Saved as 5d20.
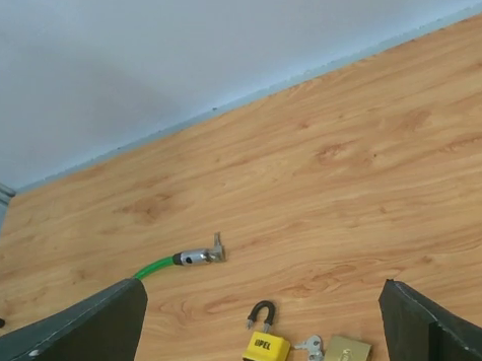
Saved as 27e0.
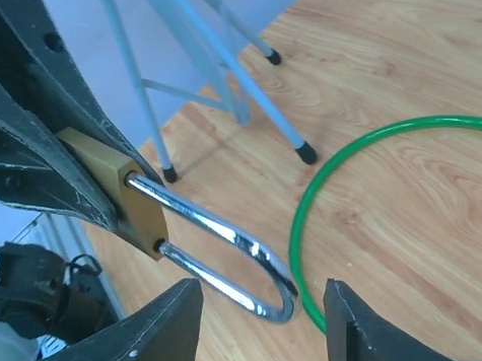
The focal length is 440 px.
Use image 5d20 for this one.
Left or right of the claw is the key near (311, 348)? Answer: right
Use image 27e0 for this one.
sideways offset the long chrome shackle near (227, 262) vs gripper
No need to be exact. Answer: left by 50 mm
